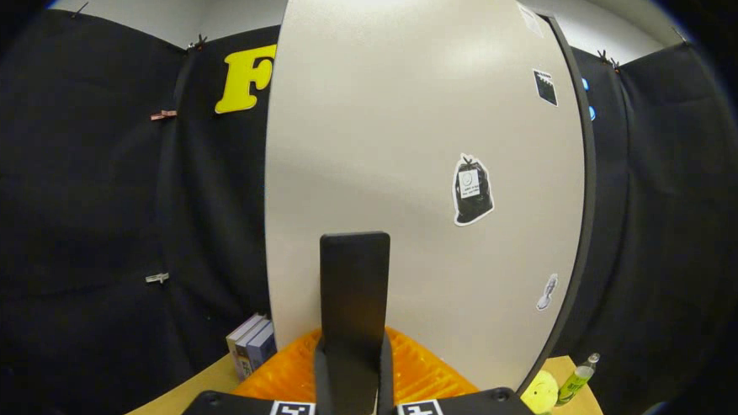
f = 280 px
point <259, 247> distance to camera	81.1cm
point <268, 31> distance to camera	73.2cm
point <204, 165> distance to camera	79.4cm
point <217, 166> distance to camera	79.8cm
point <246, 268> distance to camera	81.7cm
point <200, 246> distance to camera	82.0cm
